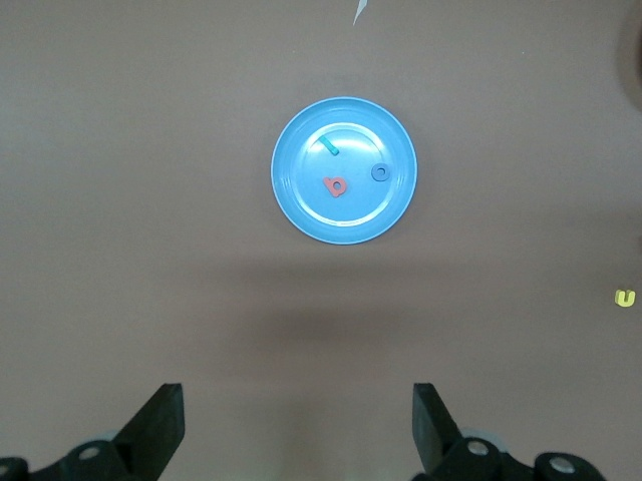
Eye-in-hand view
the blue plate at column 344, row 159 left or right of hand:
Right
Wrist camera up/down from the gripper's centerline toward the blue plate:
Up
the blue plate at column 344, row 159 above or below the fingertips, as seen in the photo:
Above
